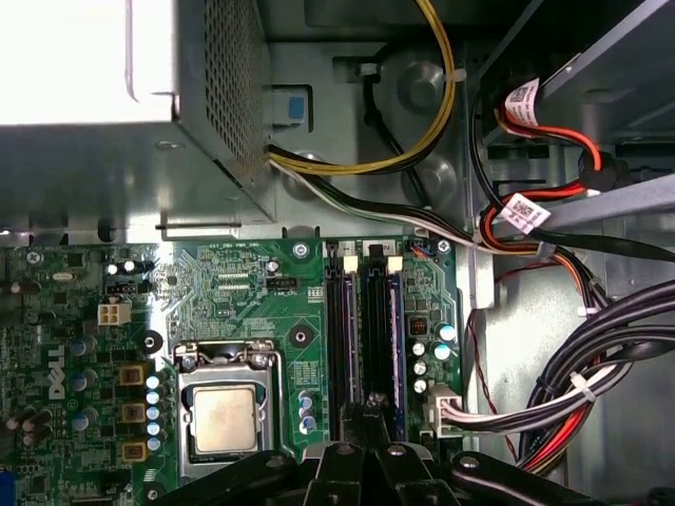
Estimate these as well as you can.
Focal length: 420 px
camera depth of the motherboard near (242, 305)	21.1cm
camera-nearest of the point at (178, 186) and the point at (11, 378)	the point at (178, 186)
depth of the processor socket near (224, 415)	20.3cm
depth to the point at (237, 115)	12.7cm
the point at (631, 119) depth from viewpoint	18.8cm
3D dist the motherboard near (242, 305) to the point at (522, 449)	14.2cm
